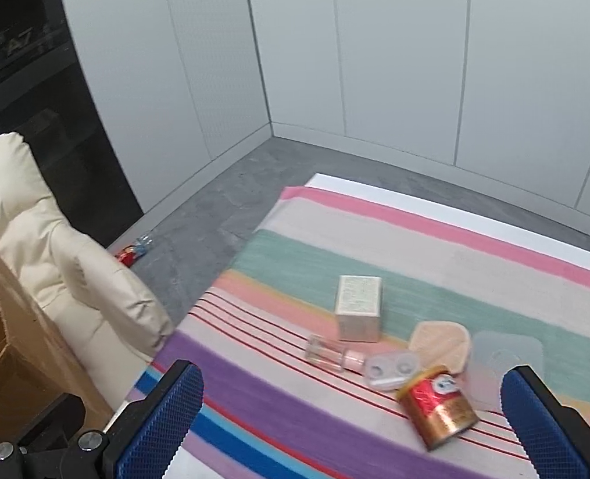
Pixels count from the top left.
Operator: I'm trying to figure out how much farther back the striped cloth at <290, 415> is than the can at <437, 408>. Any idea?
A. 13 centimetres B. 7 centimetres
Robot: B
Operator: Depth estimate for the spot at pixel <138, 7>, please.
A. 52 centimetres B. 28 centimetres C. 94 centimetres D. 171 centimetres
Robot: C
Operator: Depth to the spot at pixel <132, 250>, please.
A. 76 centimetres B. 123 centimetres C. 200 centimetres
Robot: B
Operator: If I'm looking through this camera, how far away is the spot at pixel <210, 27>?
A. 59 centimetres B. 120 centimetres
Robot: B
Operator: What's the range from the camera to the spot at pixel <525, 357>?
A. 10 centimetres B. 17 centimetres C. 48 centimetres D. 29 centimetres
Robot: D
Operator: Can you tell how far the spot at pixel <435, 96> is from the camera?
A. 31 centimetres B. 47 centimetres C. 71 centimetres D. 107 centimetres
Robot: D
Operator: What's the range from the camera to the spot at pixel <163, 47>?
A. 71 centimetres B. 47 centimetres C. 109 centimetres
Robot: C
